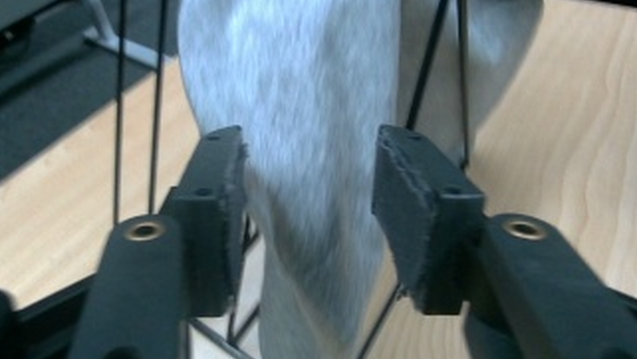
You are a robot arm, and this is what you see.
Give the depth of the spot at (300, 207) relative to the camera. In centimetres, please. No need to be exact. 14 centimetres
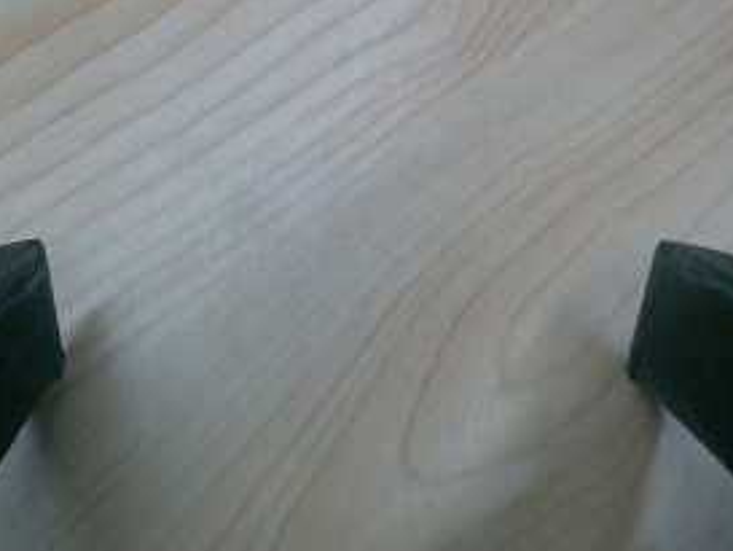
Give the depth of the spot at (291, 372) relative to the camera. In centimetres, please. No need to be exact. 10 centimetres
